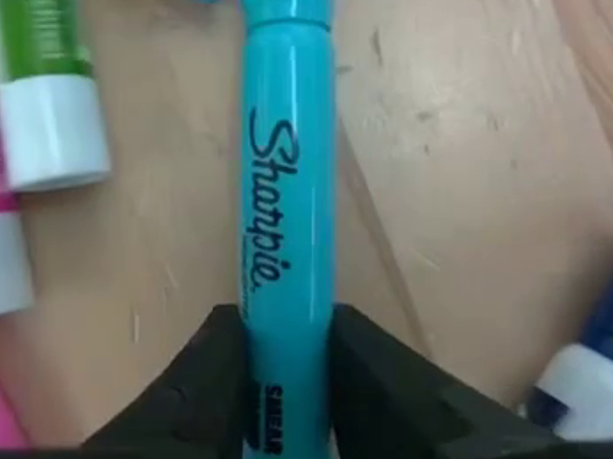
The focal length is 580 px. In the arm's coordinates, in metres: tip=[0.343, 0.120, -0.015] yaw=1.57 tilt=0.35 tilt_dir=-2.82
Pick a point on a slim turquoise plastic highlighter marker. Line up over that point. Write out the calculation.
Slim turquoise plastic highlighter marker: at (284, 171)
Where the gripper would land: (285, 325)
Offset right in the picture ≈ 0.000 m
Offset up in the picture ≈ 0.028 m
Picture right, in the arm's axes = (cos(yaw), sin(yaw)) = (cos(1.57), sin(1.57)) = (0.001, 1.000)
Picture up, in the arm's axes = (-sin(yaw), cos(yaw)) = (-1.000, 0.001)
Move = offset right × picture right + offset up × picture up = 0.000 × (0.001, 1.000) + 0.028 × (-1.000, 0.001) = (-0.028, 0.000) m
New position = tip + move = (0.343, 0.120) + (-0.028, 0.000) = (0.315, 0.120) m
Distance to move = √((-0.028)² + 0.000²) = 0.028 m
Already lined up (within 0.02 m)? 0.028 ≥ 0.02, so no
